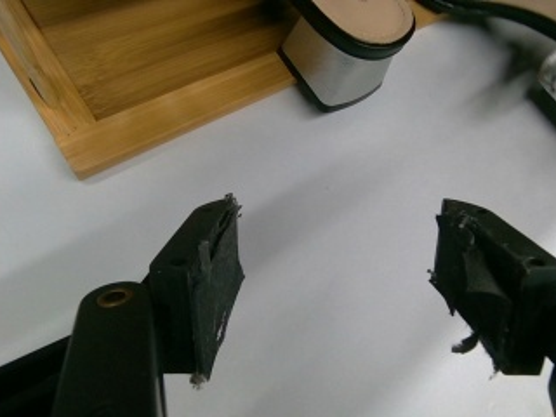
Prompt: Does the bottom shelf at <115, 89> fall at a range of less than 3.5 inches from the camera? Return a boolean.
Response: False

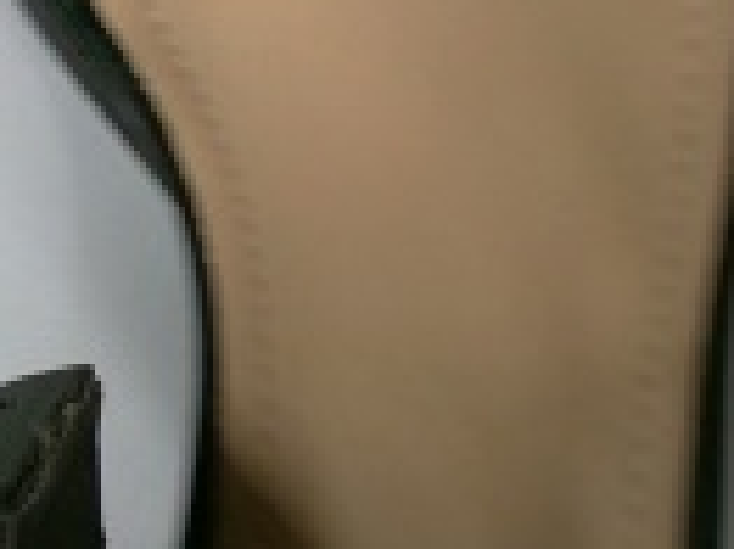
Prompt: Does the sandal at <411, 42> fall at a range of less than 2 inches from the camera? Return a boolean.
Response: False

